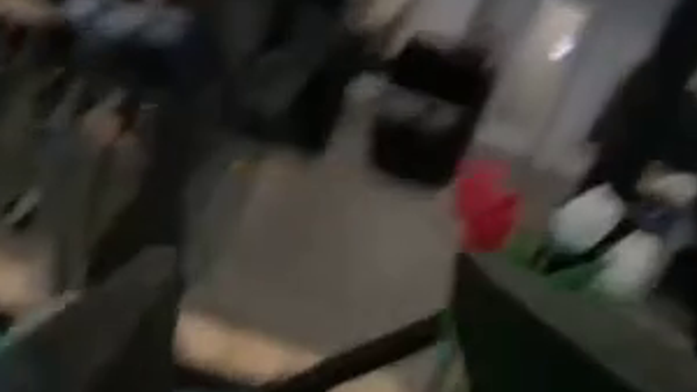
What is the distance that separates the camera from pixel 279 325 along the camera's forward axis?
2.887m

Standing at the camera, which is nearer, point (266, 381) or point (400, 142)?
point (400, 142)

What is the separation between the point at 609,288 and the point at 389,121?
30.8 cm

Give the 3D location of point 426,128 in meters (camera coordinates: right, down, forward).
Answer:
(0.032, -0.029, 0.327)

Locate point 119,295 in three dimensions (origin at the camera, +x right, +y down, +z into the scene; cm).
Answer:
(-2.7, 1.2, 8.6)

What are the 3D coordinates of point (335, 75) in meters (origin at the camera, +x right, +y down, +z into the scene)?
(-0.006, -0.048, 0.298)

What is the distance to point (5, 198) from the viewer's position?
9.325 ft

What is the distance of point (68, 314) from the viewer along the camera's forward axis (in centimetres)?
8.0

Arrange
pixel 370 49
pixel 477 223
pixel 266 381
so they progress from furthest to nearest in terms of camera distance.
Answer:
pixel 266 381
pixel 477 223
pixel 370 49

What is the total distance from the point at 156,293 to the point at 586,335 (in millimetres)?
48

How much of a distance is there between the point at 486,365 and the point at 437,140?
9.22 inches

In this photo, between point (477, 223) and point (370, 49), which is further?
point (477, 223)

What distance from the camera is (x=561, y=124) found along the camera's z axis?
5.468m

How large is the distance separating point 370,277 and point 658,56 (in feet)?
10.193

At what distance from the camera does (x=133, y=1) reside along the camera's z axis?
30.0cm

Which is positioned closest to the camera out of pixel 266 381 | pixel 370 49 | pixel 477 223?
pixel 370 49

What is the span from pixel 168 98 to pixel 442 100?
0.115 m

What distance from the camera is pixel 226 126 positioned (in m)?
0.287

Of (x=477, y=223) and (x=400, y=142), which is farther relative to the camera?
(x=477, y=223)

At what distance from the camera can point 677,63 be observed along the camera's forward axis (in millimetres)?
646

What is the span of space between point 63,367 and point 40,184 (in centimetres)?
323.1

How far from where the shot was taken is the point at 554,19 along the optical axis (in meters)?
5.281

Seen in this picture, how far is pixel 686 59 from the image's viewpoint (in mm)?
645
